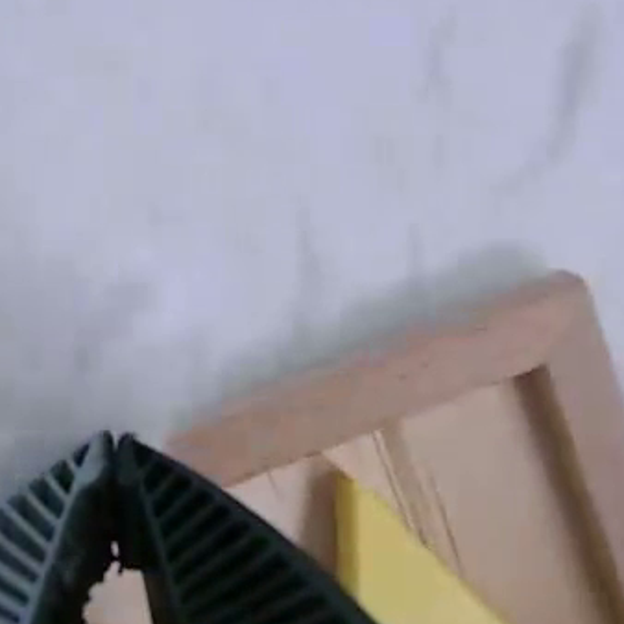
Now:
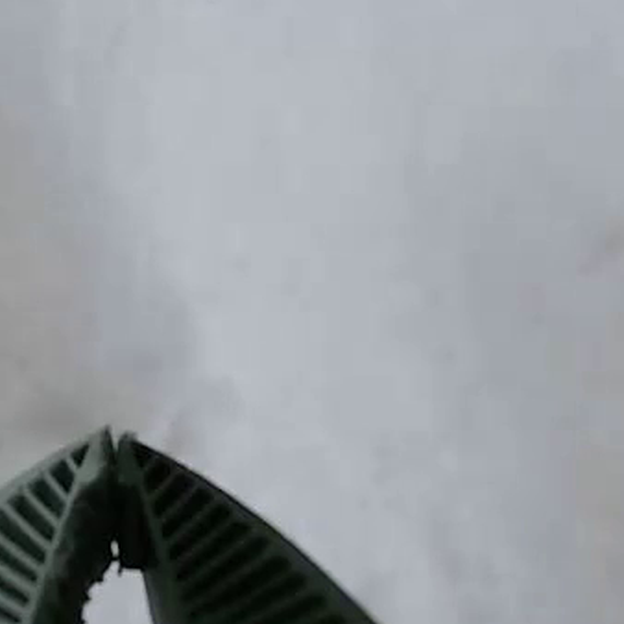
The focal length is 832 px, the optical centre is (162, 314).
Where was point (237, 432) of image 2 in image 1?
out of view
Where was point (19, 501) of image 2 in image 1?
on the gripper
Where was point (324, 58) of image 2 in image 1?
out of view
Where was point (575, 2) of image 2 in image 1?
out of view
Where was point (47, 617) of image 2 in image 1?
on the gripper
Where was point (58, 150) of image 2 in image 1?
out of view
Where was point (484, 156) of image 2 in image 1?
out of view
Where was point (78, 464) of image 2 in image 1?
on the gripper
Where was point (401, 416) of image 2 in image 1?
out of view
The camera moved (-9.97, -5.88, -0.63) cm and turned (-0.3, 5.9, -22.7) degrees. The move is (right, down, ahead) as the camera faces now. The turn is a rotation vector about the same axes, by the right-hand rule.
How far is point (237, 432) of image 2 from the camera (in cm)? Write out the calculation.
Match in image 1: out of view, so can't triangulate
Depth by eye ≈ 12.7 cm
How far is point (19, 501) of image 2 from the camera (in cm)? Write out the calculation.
Match in image 1: it moves with the camera, so can't triangulate
Depth by eye ≈ 10.6 cm
